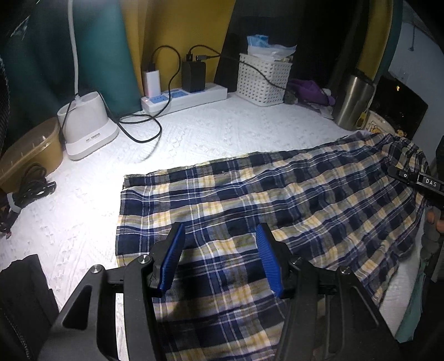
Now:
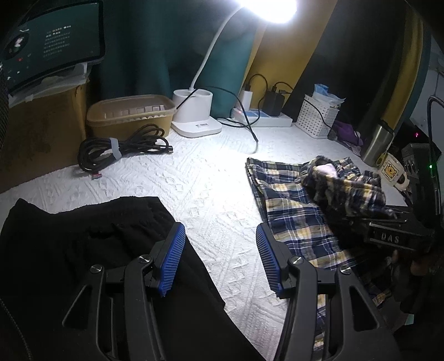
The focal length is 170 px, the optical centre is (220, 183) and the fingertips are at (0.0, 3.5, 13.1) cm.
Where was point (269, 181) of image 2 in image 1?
[148, 209]
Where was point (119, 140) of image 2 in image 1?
[13, 193]
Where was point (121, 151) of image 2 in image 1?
[17, 204]
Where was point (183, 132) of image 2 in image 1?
[70, 156]
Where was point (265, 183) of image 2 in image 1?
[133, 220]
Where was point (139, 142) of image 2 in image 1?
[26, 189]
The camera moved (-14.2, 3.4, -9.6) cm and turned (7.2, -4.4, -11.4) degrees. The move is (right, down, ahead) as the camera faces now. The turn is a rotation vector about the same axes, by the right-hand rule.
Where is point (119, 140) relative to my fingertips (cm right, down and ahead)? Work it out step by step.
Match in image 1: (13, 193)
Lens distortion: too large to triangulate
Depth: about 22.9 cm
Right of the camera: about -16.2 cm
Down from the camera: about -6.8 cm
From the fingertips = (right, down, depth) - fingertips = (-16.2, -6.8, 22.9) - (0.0, 3.5, 13.1) = (-16.2, -10.3, 9.8) cm
Would the fingertips close on that exact spot? no
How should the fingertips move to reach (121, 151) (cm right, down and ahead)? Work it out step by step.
Match in image 1: (17, 204)
Lens distortion: too large to triangulate
Depth: about 22.1 cm
Right of the camera: about -15.0 cm
Down from the camera: about -4.8 cm
From the fingertips = (right, down, depth) - fingertips = (-15.0, -4.8, 22.1) - (0.0, 3.5, 13.1) = (-15.0, -8.3, 9.0) cm
Would the fingertips close on that exact spot? no
